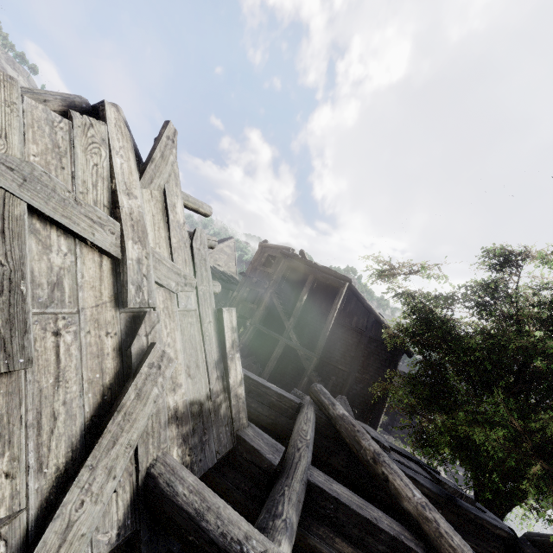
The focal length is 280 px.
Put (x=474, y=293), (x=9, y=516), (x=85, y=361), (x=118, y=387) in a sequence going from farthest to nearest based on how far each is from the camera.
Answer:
(x=474, y=293) > (x=118, y=387) > (x=85, y=361) > (x=9, y=516)

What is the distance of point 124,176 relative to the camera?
3.26m

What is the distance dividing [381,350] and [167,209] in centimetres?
1878

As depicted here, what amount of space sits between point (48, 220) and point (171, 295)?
1.48 metres

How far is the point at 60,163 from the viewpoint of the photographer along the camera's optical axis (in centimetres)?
266

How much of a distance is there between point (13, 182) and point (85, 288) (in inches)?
38.7

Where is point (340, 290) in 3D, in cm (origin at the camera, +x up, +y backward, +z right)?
(-96, -1855, 432)

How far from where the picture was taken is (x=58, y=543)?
1902 millimetres

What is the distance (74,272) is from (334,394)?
1933cm

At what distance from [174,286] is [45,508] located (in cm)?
224

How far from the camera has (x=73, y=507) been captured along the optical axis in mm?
2020

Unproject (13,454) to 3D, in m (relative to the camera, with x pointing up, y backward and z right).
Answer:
(-1.21, -1.88, -1.79)

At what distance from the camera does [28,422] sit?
1987mm

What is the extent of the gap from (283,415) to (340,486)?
94.7 inches

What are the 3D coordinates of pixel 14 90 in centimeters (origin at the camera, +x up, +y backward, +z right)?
(164, -244, -231)

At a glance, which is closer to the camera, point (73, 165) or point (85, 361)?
point (85, 361)

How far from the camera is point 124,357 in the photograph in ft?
9.10

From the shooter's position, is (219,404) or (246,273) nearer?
(219,404)

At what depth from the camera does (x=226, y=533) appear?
2.42 m

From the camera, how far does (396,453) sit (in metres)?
6.88

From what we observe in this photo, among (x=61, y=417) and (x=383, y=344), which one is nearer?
(x=61, y=417)

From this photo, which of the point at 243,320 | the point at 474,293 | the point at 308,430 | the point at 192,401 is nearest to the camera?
the point at 192,401

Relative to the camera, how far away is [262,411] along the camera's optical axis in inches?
252
